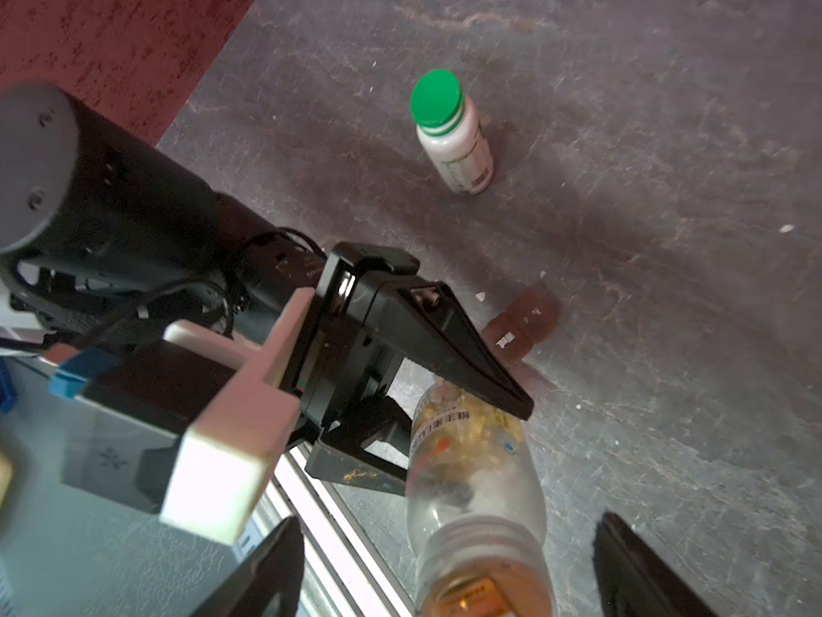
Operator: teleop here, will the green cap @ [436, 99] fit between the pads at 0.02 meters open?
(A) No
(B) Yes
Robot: A
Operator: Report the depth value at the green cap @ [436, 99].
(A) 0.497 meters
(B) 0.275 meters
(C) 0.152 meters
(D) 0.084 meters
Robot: B
